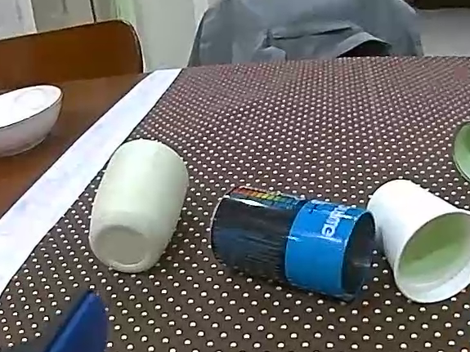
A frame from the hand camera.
### In a horizontally flipped, selfie-style version of this photo, is the white paper cup located at (428, 251) on the right or left?
left

### If I tell you to grab whichever is farther right in the image, which do you take, the cream cup located at (138, 215) or the white paper cup located at (428, 251)?
the white paper cup

### If the picture were mirrored vertically, on which side of the dark blue cup located at (293, 243) would the cream cup located at (138, 215) show up, left or right?
left

